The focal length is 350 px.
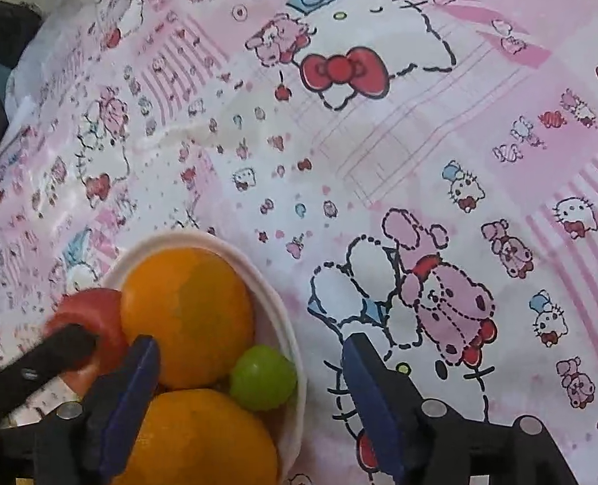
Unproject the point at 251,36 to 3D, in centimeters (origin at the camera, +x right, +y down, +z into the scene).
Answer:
(-3.2, -16.0, 24.0)

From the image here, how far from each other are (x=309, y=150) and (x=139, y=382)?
0.516ft

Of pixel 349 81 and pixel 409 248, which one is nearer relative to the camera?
pixel 409 248

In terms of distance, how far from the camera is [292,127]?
0.211 metres

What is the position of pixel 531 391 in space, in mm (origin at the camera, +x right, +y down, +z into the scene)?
(109, 66, 125)

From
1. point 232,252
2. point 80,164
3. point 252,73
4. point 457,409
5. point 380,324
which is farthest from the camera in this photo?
point 80,164

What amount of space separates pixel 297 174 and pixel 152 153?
0.497 ft

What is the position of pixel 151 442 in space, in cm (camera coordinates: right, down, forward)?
(-6.3, 8.9, 12.9)

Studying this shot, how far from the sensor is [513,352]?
133 millimetres

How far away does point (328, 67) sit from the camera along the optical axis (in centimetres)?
20.0

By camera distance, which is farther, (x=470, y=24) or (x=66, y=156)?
(x=66, y=156)

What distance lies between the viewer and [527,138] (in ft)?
0.458

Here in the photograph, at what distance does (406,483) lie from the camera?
2.52 inches

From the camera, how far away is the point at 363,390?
0.320 feet

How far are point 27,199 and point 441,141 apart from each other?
49.9 cm

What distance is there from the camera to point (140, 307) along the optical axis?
0.162m

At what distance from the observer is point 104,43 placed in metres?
0.400

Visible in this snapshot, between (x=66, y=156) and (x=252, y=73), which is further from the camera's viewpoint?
(x=66, y=156)

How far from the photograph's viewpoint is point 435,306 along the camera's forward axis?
158mm

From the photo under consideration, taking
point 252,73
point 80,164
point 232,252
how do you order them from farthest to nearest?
point 80,164
point 252,73
point 232,252

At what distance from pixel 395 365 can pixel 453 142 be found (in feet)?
0.372

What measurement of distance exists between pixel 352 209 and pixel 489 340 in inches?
3.84

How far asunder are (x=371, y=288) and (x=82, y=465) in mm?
151
